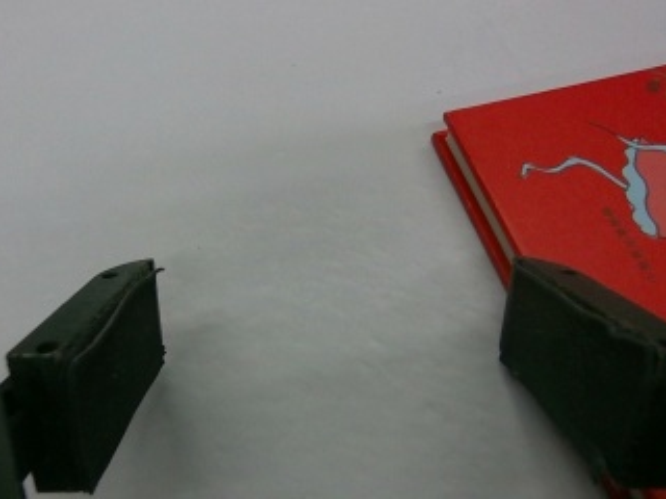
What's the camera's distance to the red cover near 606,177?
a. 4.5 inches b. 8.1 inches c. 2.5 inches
a.
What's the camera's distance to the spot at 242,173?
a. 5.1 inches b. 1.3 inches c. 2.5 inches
a.
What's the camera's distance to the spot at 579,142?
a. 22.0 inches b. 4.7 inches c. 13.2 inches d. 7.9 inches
b.
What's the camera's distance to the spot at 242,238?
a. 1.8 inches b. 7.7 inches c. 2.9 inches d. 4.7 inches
d.
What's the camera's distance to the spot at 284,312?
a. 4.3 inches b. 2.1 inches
a.
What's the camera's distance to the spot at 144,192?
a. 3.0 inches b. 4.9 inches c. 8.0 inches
b.
